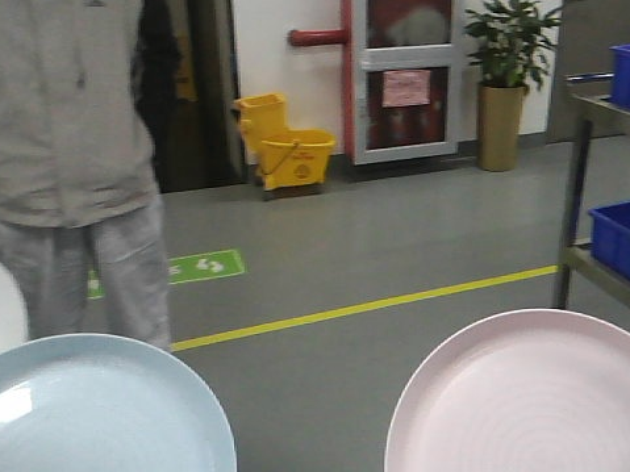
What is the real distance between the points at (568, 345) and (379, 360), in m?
1.825
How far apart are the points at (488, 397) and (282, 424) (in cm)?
171.7
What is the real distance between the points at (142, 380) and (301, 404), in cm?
168.2
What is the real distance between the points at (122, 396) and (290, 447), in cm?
154.8
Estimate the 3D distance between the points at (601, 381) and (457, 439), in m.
0.095
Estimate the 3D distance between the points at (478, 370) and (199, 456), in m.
0.187
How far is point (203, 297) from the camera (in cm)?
186.1
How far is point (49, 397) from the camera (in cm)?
40.4
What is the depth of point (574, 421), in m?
0.386
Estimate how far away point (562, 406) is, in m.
0.390
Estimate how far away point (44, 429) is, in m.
0.394
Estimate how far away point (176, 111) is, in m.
1.551
